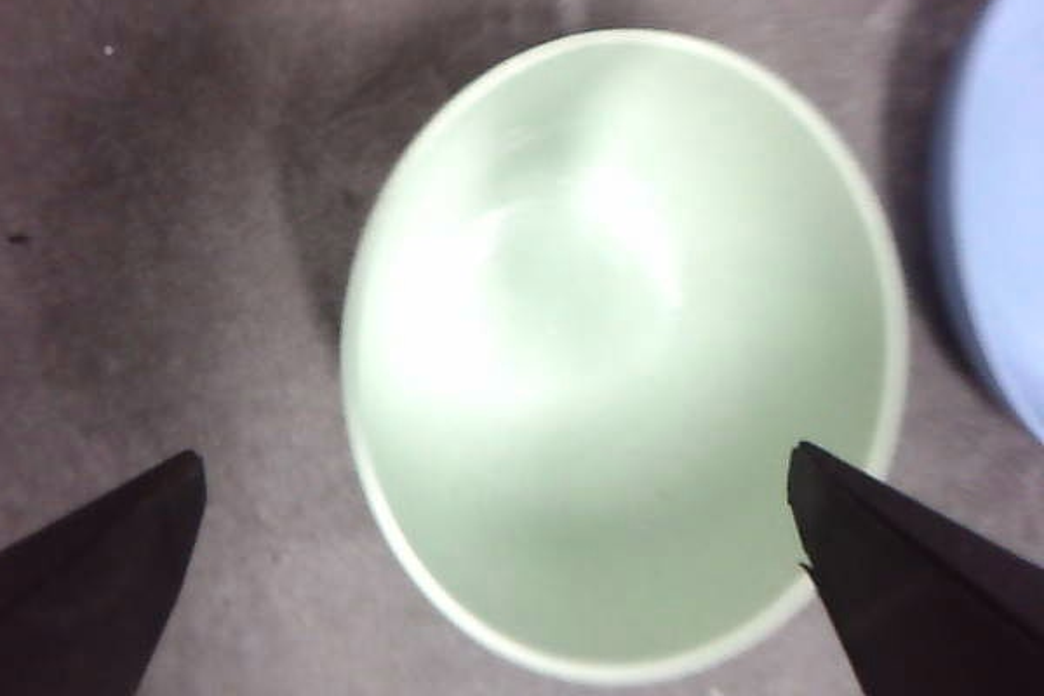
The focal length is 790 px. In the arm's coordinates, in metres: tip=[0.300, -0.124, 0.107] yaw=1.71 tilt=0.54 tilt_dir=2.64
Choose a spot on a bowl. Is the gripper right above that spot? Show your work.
Bowl: at (625, 347)
Going straight down, the gripper lands at: (397, 417)
Gap right in the picture ≈ 0.067 m
Gap up in the picture ≈ 0.016 m
Picture right, in the arm's axes = (cos(yaw), sin(yaw)) = (cos(1.71), sin(1.71)) = (-0.139, 0.990)
Picture up, in the arm's axes = (-sin(yaw), cos(yaw)) = (-0.990, -0.139)
Move = gap right * picture right + gap up * picture up = 0.067 * (-0.139, 0.990) + 0.016 * (-0.990, -0.139) = (-0.025, 0.064) m
Target = tip + move = (0.300, -0.124) + (-0.025, 0.064) = (0.275, -0.060) m
Length of the move = sqrt((-0.025)^2 + 0.064^2) = 0.069 m
Lined up (within 0.02 m)? 0.069 >= 0.02, so no
